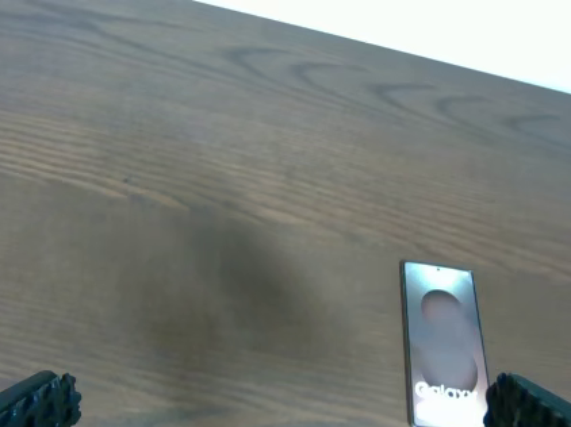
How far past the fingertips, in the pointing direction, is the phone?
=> 9.7 inches
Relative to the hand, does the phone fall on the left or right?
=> Right
